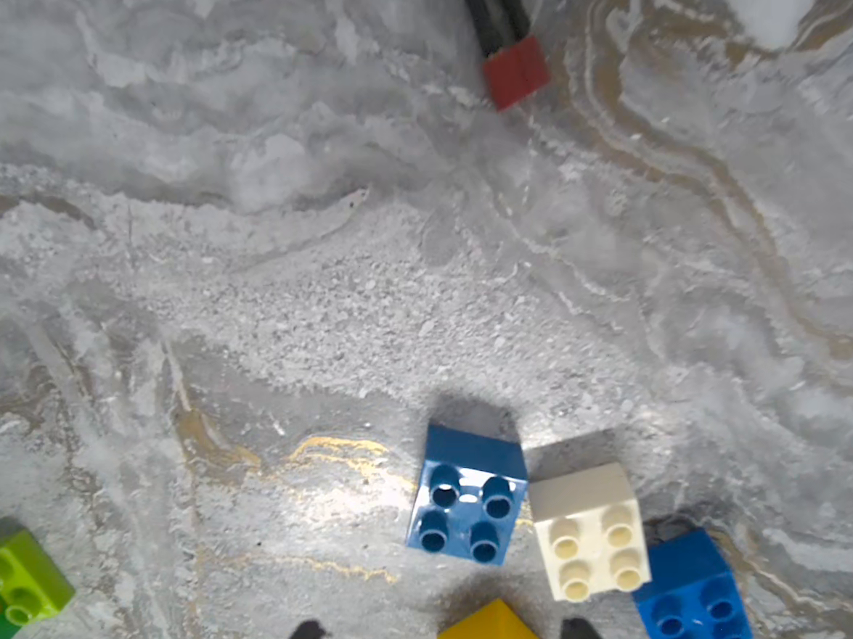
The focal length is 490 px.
Before I pick it up, is the white brick wider than 7 cm? -> No.
Depth to the white brick, please. -> The white brick has a depth from the camera of 15.0 cm.
